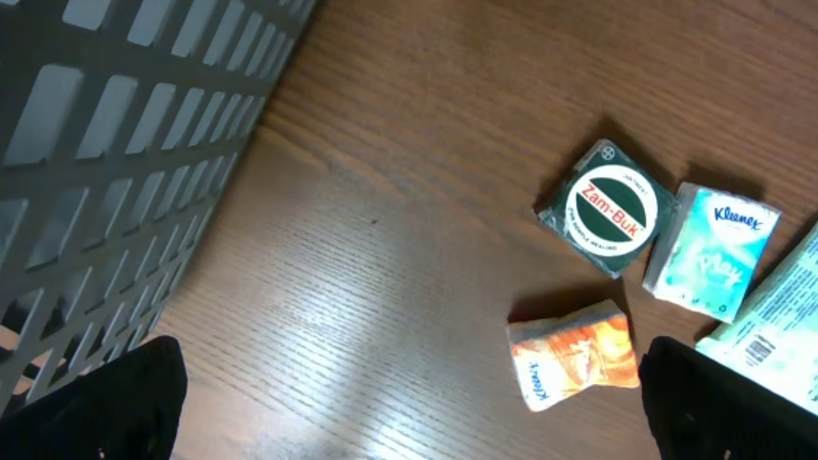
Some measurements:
Which side of the fingers is the packet located at (571, 350) on, and how far over?

Right 101 millimeters.

How far does the arm still need to advance before the fingertips are even with the packet located at (571, 350)?

148 millimeters.

